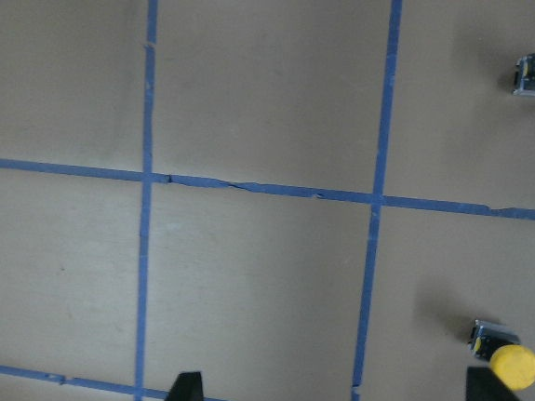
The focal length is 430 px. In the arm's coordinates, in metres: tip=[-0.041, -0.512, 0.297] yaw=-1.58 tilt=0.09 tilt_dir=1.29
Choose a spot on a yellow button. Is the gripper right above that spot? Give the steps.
Yellow button: at (514, 363)
Going straight down, the gripper lands at: (337, 252)
Gap right in the picture ≈ 0.156 m
Gap up in the picture ≈ -0.091 m
Picture right, in the arm's axes = (cos(yaw), sin(yaw)) = (cos(-1.58), sin(-1.58)) = (-0.009, -1.000)
Picture up, in the arm's axes = (-sin(yaw), cos(yaw)) = (1.000, -0.009)
Move = gap right × picture right + gap up × picture up = 0.156 × (-0.009, -1.000) + (-0.091) × (1.000, -0.009) = (-0.092, -0.155) m
Target = tip + move = (-0.041, -0.512) + (-0.092, -0.155) = (-0.133, -0.667) m
Length of the move = √((-0.092)² + (-0.155)²) = 0.180 m
Lined up (within 0.02 m)? 0.180 ≥ 0.02, so no
